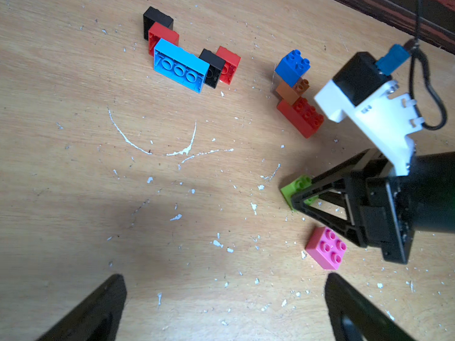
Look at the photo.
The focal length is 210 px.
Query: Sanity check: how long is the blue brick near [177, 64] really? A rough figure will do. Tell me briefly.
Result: It's about 7 cm long.
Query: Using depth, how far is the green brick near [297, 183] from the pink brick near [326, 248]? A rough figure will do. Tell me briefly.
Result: Straight line: 7 cm.
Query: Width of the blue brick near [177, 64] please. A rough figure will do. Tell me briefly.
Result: I'd estimate 4 cm.
